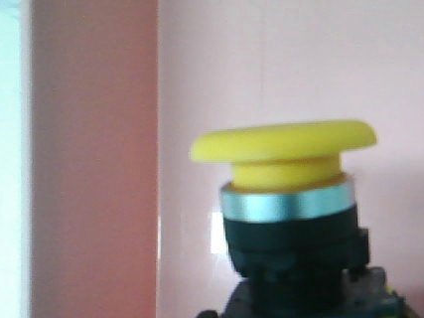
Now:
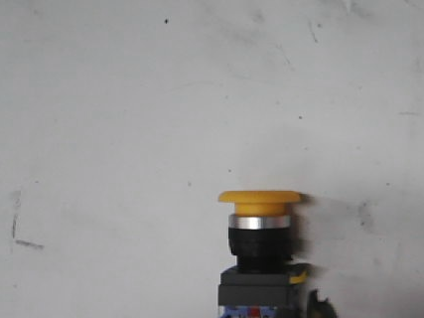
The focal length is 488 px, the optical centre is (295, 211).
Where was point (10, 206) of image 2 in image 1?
out of view
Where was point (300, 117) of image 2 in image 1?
out of view
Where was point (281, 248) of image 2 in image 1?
moved
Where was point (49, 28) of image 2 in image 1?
out of view
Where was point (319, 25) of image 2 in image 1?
out of view
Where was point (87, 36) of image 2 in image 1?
out of view
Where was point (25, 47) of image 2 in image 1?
out of view
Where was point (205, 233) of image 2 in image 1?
out of view
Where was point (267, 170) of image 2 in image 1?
out of view
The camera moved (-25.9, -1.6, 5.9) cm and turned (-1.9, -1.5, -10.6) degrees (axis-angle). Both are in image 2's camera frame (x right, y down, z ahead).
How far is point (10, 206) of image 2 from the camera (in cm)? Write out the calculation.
Match in image 1: out of view, so can't triangulate
Depth ~ 27.0 cm
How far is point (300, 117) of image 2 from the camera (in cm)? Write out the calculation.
Match in image 1: out of view, so can't triangulate
Depth ~ 24.9 cm
